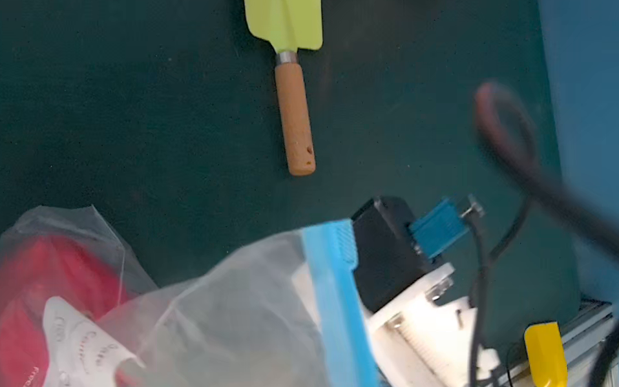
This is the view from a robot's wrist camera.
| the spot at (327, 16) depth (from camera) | 41.3 cm |
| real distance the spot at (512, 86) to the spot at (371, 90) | 18.4 cm |
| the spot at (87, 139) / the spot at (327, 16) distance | 21.5 cm |
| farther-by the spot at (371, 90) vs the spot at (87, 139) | 8.7 cm |
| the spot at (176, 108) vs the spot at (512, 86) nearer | The spot at (176, 108) |
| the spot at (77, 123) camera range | 33.9 cm |
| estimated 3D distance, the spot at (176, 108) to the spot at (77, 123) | 6.6 cm |
